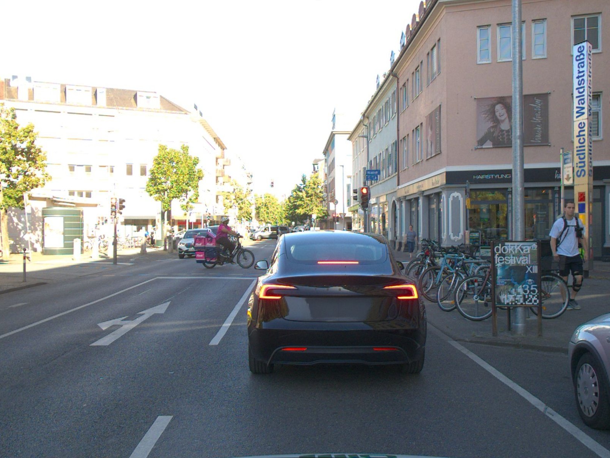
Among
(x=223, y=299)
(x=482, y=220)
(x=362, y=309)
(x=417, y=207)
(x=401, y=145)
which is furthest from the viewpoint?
(x=401, y=145)

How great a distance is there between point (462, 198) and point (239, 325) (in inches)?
757

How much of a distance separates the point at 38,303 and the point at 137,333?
226 inches

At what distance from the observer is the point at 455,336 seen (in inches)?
342

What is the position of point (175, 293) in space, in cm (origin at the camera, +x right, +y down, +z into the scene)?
(-307, 145, 1460)

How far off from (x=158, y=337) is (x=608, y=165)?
2224 cm

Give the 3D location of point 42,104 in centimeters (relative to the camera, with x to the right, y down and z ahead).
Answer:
(-3294, -1489, 7768)

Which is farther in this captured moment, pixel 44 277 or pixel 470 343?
pixel 44 277

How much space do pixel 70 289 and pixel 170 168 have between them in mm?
29114

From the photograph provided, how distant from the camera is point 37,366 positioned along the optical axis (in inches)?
272

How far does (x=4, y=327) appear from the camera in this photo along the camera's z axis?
10.1 m

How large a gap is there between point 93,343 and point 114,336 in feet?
1.66

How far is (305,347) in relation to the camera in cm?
567

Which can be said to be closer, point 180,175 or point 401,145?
point 401,145

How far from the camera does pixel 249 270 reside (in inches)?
866

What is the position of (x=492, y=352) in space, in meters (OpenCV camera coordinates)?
(2.28, 1.44, 7.48)

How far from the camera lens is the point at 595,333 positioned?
482 centimetres

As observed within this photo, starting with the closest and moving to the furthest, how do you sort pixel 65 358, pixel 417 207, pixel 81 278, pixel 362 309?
1. pixel 362 309
2. pixel 65 358
3. pixel 81 278
4. pixel 417 207

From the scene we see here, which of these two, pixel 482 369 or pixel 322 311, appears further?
pixel 482 369

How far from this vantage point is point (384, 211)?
4631cm

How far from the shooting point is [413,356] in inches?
229

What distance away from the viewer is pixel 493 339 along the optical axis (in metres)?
8.24

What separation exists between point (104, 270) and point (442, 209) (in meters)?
14.8
